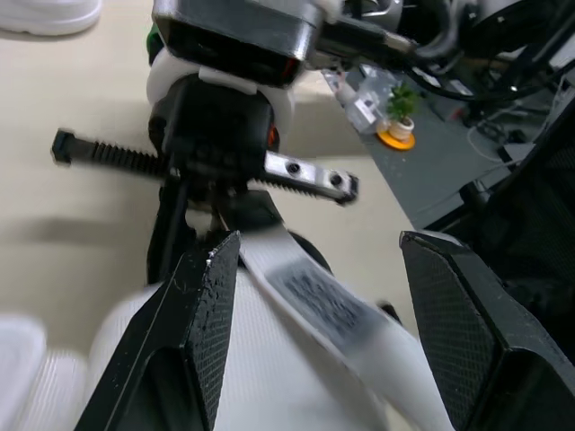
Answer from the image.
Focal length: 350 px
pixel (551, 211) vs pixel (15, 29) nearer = Pixel (15, 29)
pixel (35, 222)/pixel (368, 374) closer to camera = Pixel (368, 374)
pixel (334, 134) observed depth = 27.1 cm
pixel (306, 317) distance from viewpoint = 10.8 cm
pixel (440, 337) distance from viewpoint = 7.8 cm
